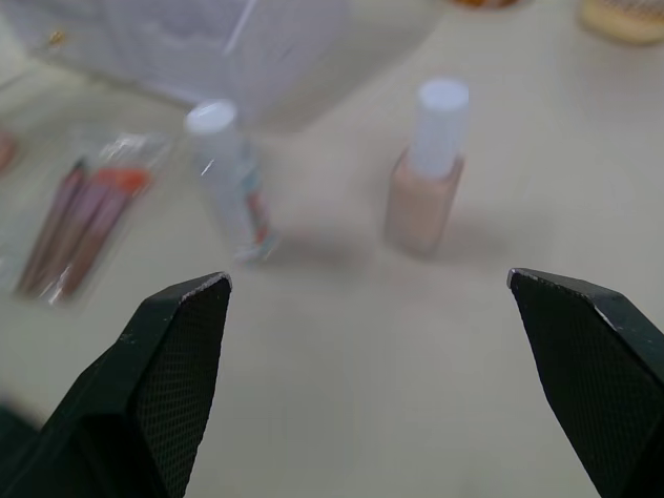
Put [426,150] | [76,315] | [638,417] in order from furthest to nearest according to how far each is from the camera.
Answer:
[76,315]
[426,150]
[638,417]

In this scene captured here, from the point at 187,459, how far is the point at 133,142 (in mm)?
324

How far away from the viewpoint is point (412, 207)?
8.76 inches

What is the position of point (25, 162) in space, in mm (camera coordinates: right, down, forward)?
(-242, -69, 325)

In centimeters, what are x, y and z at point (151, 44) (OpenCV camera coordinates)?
(-14.0, -15.9, 31.9)

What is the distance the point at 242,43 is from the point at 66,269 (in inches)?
7.55

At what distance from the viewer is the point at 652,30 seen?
0.38 meters

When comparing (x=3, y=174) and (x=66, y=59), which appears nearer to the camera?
(x=3, y=174)

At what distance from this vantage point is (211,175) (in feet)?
0.62

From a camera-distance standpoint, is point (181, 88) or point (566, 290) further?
point (181, 88)

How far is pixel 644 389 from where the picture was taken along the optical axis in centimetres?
5.9

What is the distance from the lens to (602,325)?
6.8 centimetres

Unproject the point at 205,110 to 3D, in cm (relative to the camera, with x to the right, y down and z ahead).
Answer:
(-5.7, -6.2, 18.4)

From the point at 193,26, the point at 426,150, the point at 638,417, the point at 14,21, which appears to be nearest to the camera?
the point at 638,417

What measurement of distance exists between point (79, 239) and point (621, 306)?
301 millimetres

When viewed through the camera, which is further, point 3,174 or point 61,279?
point 3,174

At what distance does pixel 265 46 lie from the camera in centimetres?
31.2

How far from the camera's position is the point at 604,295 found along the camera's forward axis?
0.07m

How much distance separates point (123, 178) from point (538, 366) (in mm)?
309

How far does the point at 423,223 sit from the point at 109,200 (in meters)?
0.22

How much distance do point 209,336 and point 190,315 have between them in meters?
0.01

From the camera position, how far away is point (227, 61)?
292 millimetres

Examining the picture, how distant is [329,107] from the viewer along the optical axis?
0.36m
